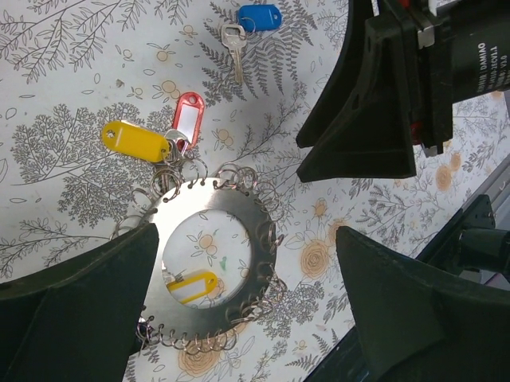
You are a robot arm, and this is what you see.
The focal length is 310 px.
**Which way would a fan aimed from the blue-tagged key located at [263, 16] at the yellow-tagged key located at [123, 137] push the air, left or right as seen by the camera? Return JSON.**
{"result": "left"}

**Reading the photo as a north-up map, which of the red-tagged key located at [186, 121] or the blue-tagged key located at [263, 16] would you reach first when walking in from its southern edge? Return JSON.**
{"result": "the red-tagged key"}

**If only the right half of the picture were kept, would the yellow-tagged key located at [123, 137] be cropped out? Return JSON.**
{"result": "yes"}

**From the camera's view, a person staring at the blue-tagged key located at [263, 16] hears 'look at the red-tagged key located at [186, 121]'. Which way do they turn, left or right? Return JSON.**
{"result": "left"}

